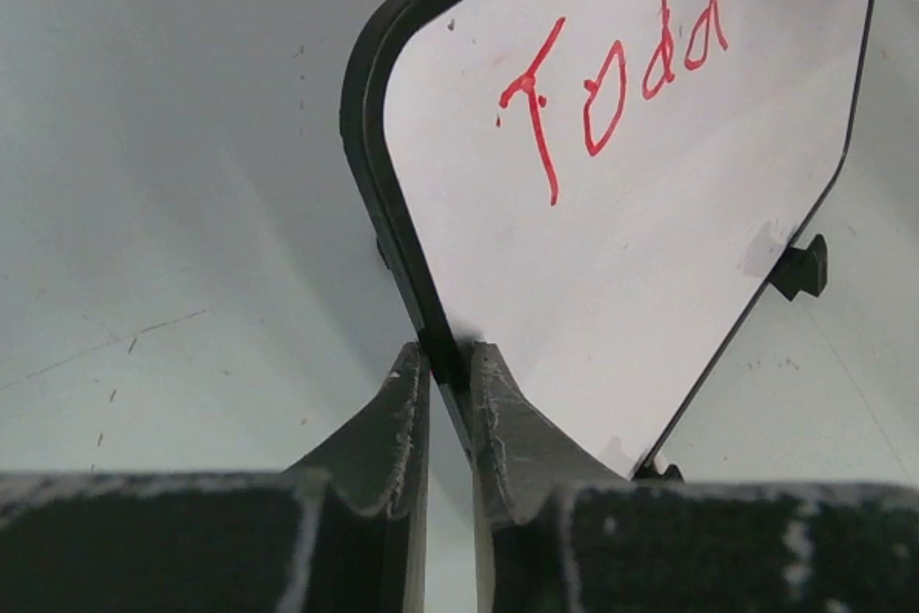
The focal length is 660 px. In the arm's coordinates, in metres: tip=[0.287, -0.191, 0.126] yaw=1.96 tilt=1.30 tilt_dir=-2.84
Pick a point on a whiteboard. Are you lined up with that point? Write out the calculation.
Whiteboard: pixel (601, 83)
Going straight down, the gripper lands at: (368, 454)
Error right in the image ≈ 0.028 m
Error up in the image ≈ 0.062 m
Image right, in the arm's axes = (cos(yaw), sin(yaw)) = (cos(1.96), sin(1.96)) = (-0.379, 0.925)
Image up, in the arm's axes = (-sin(yaw), cos(yaw)) = (-0.925, -0.379)
Move = error right * image right + error up * image up = 0.028 * (-0.379, 0.925) + 0.062 * (-0.925, -0.379) = (-0.068, 0.002) m
Goal = tip + move = (0.287, -0.191) + (-0.068, 0.002) = (0.219, -0.189) m
Length of the move = sqrt((-0.068)^2 + 0.002^2) = 0.068 m
Lined up (within 0.02 m)? 0.068 >= 0.02, so no
